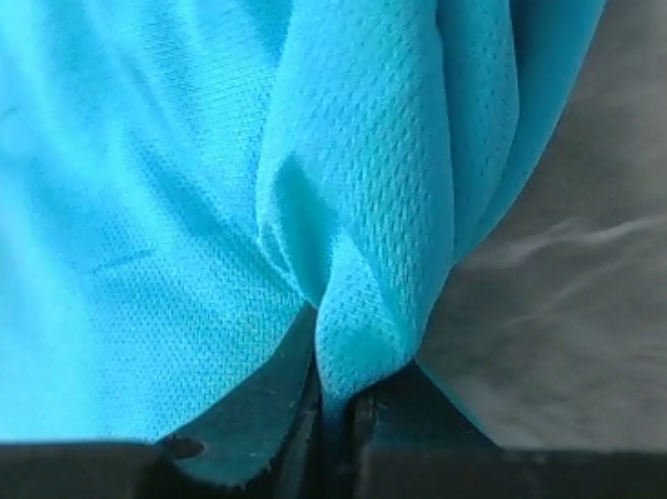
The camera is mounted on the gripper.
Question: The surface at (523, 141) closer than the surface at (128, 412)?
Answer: yes

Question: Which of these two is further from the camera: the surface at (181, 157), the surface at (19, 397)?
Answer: surface at (19, 397)

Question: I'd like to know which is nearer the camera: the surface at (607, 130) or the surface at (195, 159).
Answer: surface at (607, 130)

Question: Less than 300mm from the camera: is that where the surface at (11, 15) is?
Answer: yes

